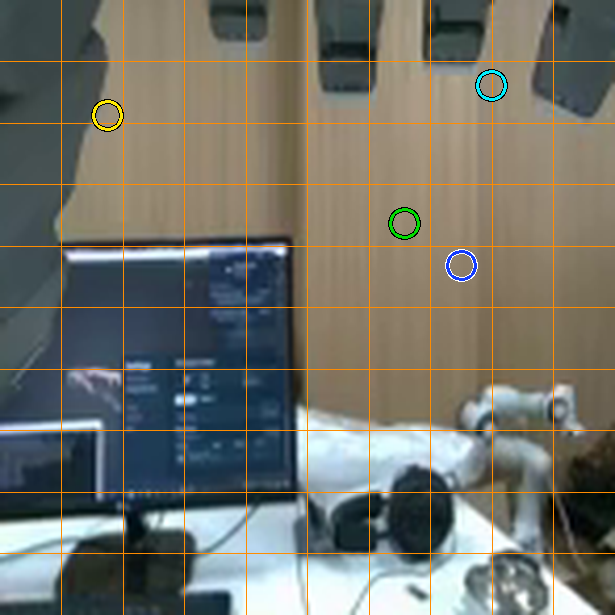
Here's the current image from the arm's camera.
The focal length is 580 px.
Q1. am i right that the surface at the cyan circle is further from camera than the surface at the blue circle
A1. Yes.

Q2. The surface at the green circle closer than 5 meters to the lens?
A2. Yes.

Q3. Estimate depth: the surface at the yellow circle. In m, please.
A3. 2.53

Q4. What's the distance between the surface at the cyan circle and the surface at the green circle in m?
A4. 0.96

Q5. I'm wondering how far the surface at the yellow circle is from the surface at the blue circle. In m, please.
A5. 1.70

